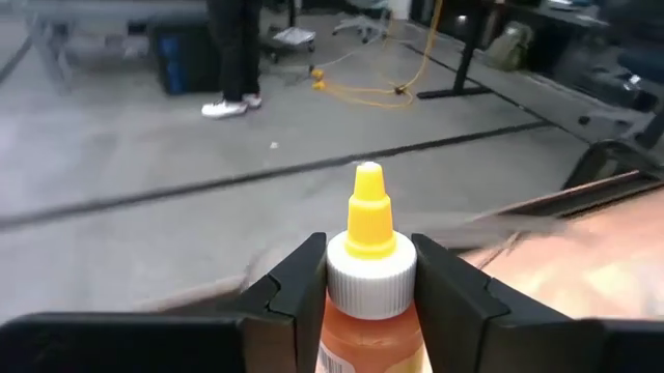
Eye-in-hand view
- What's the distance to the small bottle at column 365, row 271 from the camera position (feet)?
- 0.3 feet.
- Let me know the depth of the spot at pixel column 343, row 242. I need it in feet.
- 0.3 feet.
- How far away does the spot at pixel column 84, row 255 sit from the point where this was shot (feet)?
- 4.2 feet.
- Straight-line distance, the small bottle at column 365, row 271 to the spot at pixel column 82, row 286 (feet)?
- 4.8 feet.
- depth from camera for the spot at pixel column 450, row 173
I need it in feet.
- 6.2 feet.
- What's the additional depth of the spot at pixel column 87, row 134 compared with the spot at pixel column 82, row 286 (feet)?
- 2.5 feet.
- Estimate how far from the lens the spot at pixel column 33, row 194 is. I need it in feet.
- 5.0 feet.
